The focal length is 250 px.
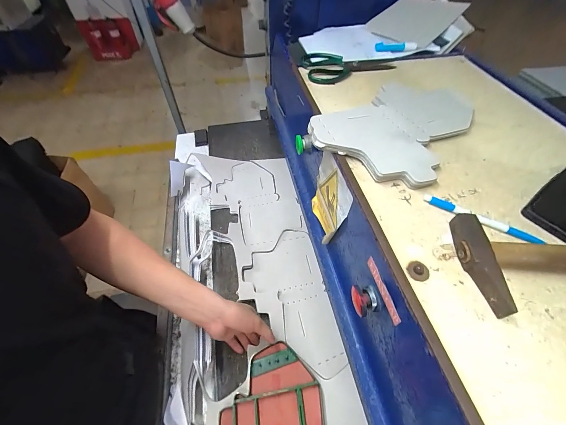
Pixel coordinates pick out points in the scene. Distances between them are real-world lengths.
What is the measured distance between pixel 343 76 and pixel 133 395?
698mm

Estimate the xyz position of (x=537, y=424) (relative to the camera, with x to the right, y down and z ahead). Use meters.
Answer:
(0.206, 0.172, 0.207)

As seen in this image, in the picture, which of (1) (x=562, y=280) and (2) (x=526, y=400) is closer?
(2) (x=526, y=400)

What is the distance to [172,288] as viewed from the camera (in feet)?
1.29

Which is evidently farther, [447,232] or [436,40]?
[436,40]

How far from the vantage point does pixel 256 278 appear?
576 millimetres

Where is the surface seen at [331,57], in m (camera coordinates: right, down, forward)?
(0.109, -0.346, 0.570)

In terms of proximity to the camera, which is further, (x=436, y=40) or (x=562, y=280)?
(x=436, y=40)

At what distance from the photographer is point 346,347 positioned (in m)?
0.41

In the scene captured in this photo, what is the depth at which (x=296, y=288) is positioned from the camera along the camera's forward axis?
571 mm

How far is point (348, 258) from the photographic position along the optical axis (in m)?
0.41

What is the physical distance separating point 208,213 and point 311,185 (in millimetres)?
318

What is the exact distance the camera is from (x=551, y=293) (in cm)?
27.2

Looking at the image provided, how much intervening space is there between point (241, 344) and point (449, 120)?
55.1 cm

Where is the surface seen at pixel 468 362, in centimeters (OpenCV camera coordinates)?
(17.0, 13.7, 23.4)

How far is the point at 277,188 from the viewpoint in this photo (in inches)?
29.18

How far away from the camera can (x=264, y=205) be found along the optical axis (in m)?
0.72

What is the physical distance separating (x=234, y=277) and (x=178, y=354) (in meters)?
0.18

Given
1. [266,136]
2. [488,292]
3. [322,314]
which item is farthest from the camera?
[266,136]

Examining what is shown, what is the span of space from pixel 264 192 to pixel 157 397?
51.1 centimetres

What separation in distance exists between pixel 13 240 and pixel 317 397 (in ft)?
1.55

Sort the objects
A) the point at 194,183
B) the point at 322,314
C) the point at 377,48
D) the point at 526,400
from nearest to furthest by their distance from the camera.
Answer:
the point at 526,400, the point at 322,314, the point at 377,48, the point at 194,183

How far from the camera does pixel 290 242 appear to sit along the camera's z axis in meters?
0.64
